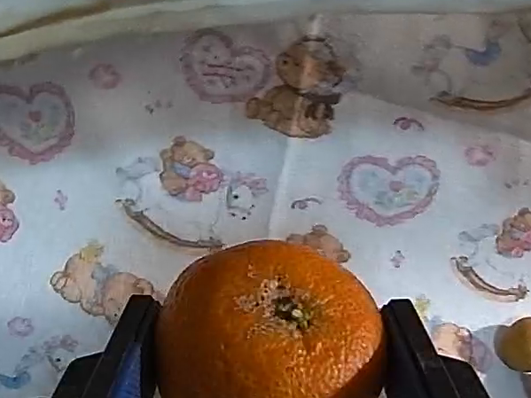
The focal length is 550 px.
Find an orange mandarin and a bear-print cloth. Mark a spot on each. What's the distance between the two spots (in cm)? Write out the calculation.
Orange mandarin: pixel (273, 354), depth ≈ 9.2 cm
Bear-print cloth: pixel (3, 199), depth ≈ 19.4 cm
Gap in the image plane ≈ 10.5 cm
Depth gap = 19.4 − 9.2 = 10.2 cm
Straight-line distance = √(gap in the image plane² + depth gap²) = √(10.5² + 10.2²) = 14.6 cm
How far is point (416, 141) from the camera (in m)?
0.180
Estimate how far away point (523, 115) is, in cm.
17.0
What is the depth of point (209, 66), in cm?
17.1
